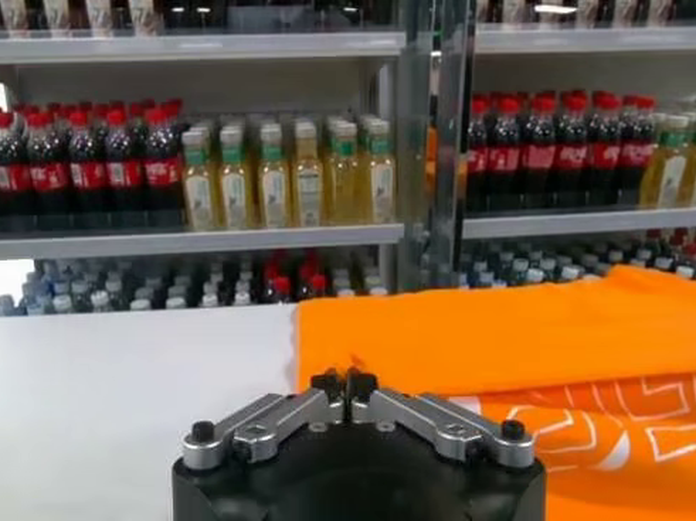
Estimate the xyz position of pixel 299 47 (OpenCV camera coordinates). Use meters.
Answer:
(-0.088, -0.382, 0.837)

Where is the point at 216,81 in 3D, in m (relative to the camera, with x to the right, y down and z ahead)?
(-0.324, -0.438, 1.128)

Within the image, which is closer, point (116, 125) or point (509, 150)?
point (116, 125)

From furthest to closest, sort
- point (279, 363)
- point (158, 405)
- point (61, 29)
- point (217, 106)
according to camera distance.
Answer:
point (217, 106) > point (61, 29) > point (279, 363) > point (158, 405)

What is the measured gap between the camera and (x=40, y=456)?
0.233 m

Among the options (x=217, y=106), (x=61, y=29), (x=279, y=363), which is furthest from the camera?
(x=217, y=106)

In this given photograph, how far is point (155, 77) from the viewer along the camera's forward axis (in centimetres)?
110.1

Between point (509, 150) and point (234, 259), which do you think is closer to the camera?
point (509, 150)

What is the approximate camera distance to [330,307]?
0.392m

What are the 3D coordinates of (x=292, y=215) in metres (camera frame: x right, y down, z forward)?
(-0.113, -0.090, 0.941)

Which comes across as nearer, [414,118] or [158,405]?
[158,405]

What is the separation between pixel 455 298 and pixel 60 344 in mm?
321

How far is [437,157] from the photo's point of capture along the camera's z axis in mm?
831

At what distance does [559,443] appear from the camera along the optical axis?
24.3cm

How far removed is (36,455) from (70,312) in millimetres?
784

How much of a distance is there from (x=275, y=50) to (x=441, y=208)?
1.349 ft

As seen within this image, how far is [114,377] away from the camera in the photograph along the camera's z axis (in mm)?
299

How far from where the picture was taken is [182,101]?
1075 millimetres

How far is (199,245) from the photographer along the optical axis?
893 mm

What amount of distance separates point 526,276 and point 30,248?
101.8 cm

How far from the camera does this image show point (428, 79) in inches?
32.06

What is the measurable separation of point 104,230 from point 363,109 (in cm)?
69.2

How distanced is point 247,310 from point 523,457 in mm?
270
